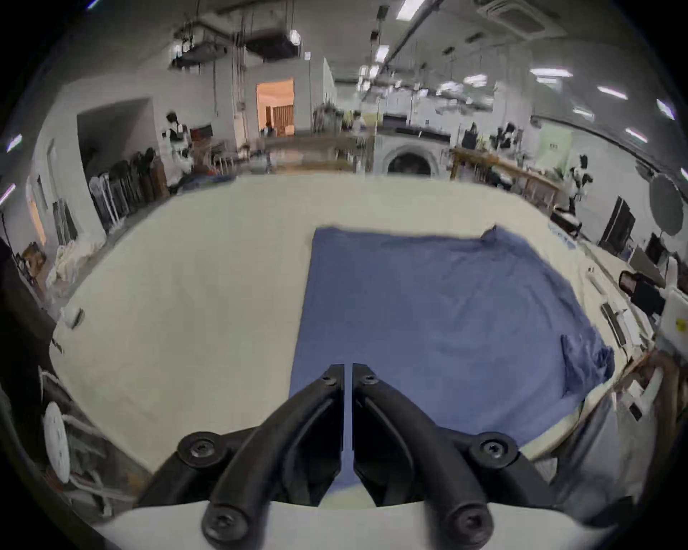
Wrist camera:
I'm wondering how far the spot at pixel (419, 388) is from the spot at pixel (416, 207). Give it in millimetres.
roughly 558 mm

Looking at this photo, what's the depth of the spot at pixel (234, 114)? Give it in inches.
roughly 153.6 in

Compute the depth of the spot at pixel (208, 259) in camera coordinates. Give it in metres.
roughly 0.373 m

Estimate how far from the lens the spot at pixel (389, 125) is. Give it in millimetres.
roughly 1172 mm

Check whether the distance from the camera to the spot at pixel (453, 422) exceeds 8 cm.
yep

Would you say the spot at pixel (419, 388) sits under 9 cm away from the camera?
nope

